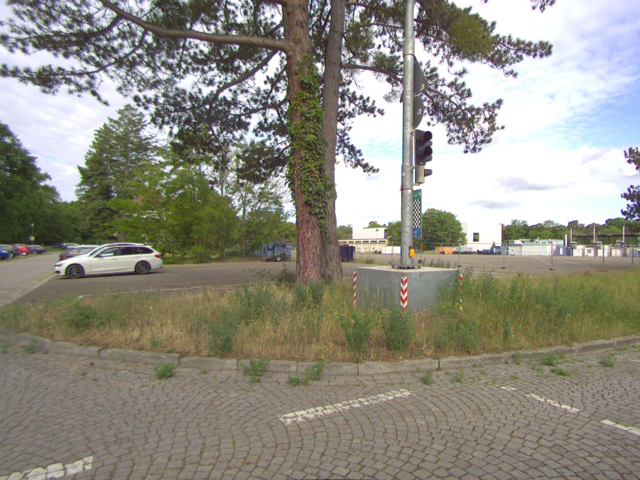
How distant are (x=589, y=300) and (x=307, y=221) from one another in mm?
6016

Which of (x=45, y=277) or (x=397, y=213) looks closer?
(x=397, y=213)

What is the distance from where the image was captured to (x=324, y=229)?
424 inches

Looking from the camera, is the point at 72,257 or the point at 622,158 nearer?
the point at 72,257

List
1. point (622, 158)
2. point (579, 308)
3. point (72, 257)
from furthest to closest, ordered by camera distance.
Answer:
point (622, 158), point (72, 257), point (579, 308)

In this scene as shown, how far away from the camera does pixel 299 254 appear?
958cm

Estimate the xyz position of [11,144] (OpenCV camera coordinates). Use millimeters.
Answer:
(-62412, -18618, 82623)

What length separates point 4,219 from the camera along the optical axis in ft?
267

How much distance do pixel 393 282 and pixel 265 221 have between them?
26750mm

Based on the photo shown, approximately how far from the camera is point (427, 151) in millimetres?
6858

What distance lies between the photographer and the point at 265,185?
3231 centimetres

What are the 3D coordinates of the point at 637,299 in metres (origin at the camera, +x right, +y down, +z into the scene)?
(7.43, 1.33, 8.92)

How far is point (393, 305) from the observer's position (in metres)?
5.65

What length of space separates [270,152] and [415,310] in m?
9.54

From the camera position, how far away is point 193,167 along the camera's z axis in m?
26.9

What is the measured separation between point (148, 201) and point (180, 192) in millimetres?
2433

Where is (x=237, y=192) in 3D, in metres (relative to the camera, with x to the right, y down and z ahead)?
(-6.77, -3.74, 32.73)

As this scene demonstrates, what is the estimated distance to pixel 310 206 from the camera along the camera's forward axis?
9.48 m

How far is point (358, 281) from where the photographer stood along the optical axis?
6232 millimetres

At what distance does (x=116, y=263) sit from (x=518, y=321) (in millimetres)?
18367

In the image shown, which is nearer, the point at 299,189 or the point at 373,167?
the point at 299,189

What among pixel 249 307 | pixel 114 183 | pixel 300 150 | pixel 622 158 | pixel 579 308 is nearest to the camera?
pixel 249 307

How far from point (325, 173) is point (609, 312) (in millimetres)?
7346
